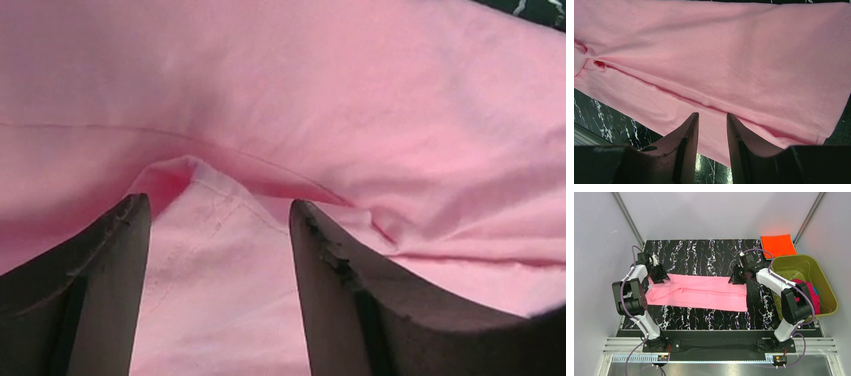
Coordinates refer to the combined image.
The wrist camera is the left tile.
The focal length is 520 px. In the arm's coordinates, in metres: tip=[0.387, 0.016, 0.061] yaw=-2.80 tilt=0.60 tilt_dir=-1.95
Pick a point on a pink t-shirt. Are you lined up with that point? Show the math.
Pink t-shirt: pixel (198, 19)
Where the gripper would land if it went straight down: (201, 186)
Error right in the image ≈ 0.008 m
Error up in the image ≈ 0.048 m
Image right, in the arm's axes = (cos(yaw), sin(yaw)) = (cos(-2.80), sin(-2.80)) = (-0.942, -0.335)
Image up, in the arm's axes = (-sin(yaw), cos(yaw)) = (0.335, -0.942)
Move = error right × image right + error up × image up = 0.008 × (-0.942, -0.335) + 0.048 × (0.335, -0.942) = (0.009, -0.048) m
Target = tip + move = (0.387, 0.016) + (0.009, -0.048) = (0.396, -0.032) m
Distance to move = √(0.009² + (-0.048)²) = 0.049 m
Lined up (within 0.02 m)? 0.049 ≥ 0.02, so no
